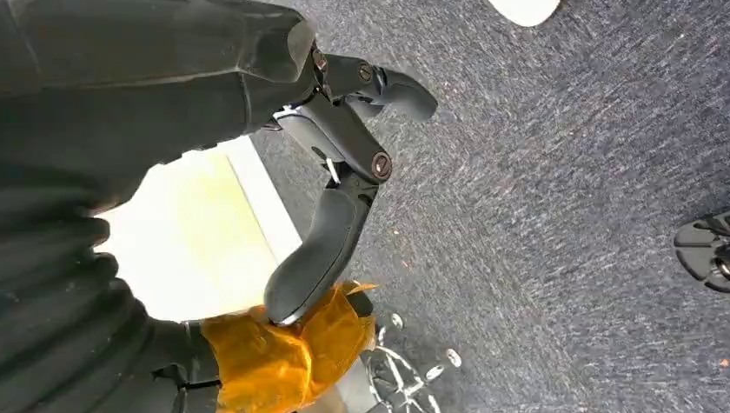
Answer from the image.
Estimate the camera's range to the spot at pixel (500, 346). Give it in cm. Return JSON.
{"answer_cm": 60.3}

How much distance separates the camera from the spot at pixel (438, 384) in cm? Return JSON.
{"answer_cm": 78.2}

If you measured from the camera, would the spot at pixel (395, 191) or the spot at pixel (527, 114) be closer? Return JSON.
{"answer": "spot at pixel (527, 114)"}

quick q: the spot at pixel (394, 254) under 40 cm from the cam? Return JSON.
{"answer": false}

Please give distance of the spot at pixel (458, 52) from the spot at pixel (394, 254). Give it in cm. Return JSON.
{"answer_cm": 39.9}

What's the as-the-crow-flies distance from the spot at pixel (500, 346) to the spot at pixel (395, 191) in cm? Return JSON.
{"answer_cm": 31.4}

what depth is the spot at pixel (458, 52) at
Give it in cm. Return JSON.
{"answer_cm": 48.5}

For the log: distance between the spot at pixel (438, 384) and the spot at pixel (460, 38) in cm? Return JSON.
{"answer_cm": 66.8}

